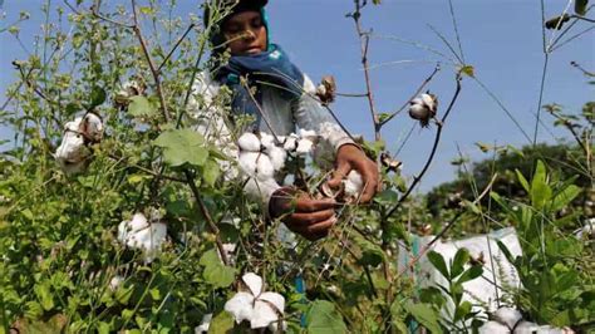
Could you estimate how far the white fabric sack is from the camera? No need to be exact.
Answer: Maybe 3.8 metres.
